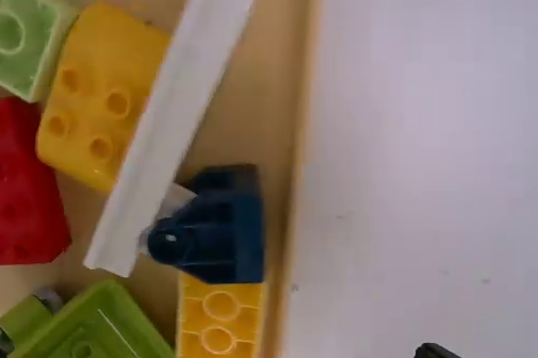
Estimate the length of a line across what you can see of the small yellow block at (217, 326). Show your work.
True size: about 3.3 cm
Edge pixels: (177, 321), (261, 332)
Apparent size = sqrt((261 - 177)^2 + (332 - 321)^2) = 85 px
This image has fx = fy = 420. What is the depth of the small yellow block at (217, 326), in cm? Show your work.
Depth = focal length * true size / apparent size = 420 * 3.3 / 85 = 16.3 cm
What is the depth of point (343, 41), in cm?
13.9
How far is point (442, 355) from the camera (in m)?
0.084
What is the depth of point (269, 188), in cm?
15.9
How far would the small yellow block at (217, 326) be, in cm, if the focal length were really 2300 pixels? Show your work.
Depth = focal length * true size / apparent size = 2300 * 3.3 / 85 = 89.3 cm
